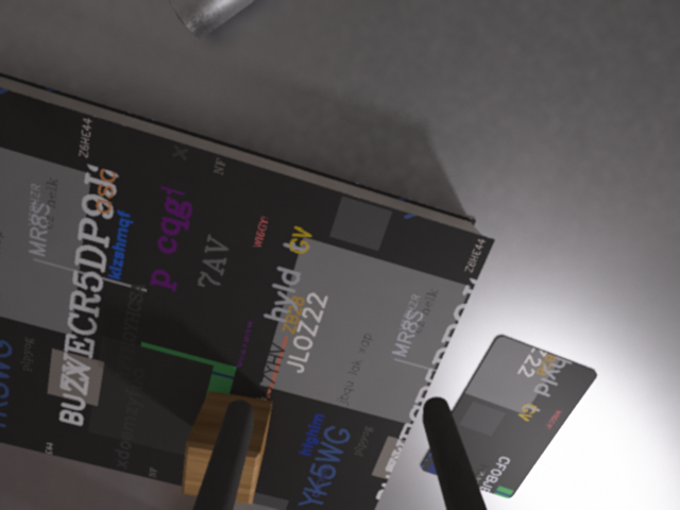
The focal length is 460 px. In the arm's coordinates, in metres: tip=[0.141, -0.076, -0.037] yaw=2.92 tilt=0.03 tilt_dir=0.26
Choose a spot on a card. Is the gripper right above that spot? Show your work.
Card: at (514, 412)
Spot straight below the gripper: (340, 327)
Gap right in the picture ≈ 0.086 m
Gap up in the picture ≈ -0.062 m
Picture right, in the arm's axes = (cos(yaw), sin(yaw)) = (cos(2.92), sin(2.92)) = (-0.976, 0.220)
Picture up, in the arm's axes = (-sin(yaw), cos(yaw)) = (-0.220, -0.976)
Move = gap right × picture right + gap up × picture up = 0.086 × (-0.976, 0.220) + (-0.062) × (-0.220, -0.976) = (-0.070, 0.079) m
Goal = tip + move = (0.141, -0.076) + (-0.070, 0.079) = (0.071, 0.003) m
Distance to move = √((-0.070)² + 0.079²) = 0.106 m
Lined up (within 0.02 m)? 0.106 ≥ 0.02, so no
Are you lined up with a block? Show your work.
Block: at (207, 437)
Spot straight below the gripper: (340, 327)
Gap right in the picture ≈ -0.048 m
Gap up in the picture ≈ -0.030 m
Picture right, in the arm's axes = (cos(yaw), sin(yaw)) = (cos(2.92), sin(2.92)) = (-0.976, 0.220)
Picture up, in the arm's axes = (-sin(yaw), cos(yaw)) = (-0.220, -0.976)
Move = gap right × picture right + gap up × picture up = -0.048 × (-0.976, 0.220) + (-0.030) × (-0.220, -0.976) = (0.053, 0.019) m
Goal = tip + move = (0.141, -0.076) + (0.053, 0.019) = (0.194, -0.057) m
Distance to move = √(0.053² + 0.019²) = 0.056 m
Lined up (within 0.02 m)? 0.056 ≥ 0.02, so no
